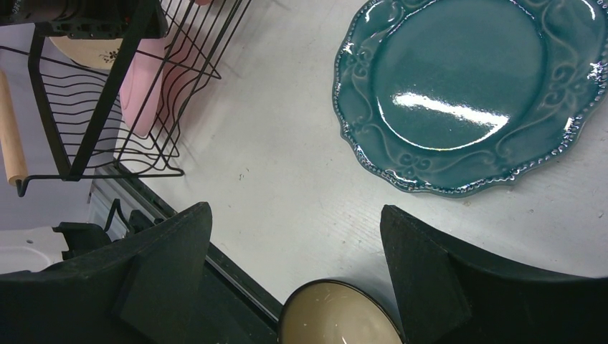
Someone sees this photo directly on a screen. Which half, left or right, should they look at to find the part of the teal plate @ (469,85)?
right
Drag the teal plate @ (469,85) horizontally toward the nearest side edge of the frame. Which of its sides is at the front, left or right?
right
